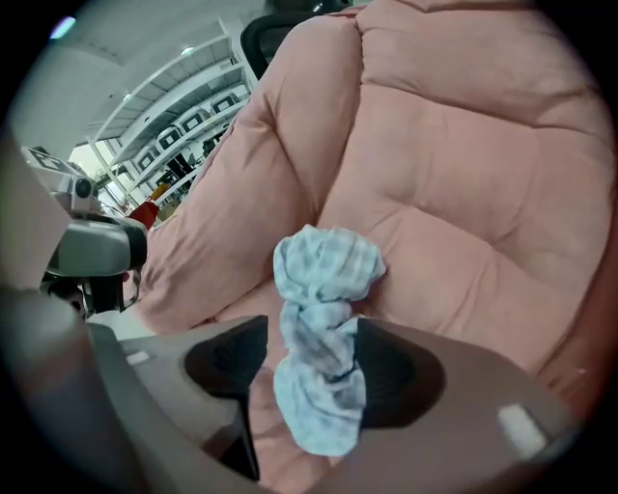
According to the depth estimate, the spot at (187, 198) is 18.2 centimetres from the camera.
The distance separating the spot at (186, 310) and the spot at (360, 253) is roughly 26.7 centimetres.
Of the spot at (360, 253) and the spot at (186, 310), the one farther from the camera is the spot at (186, 310).
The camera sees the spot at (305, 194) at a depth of 22.7 centimetres.
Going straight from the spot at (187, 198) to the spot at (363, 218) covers 26.5 centimetres.
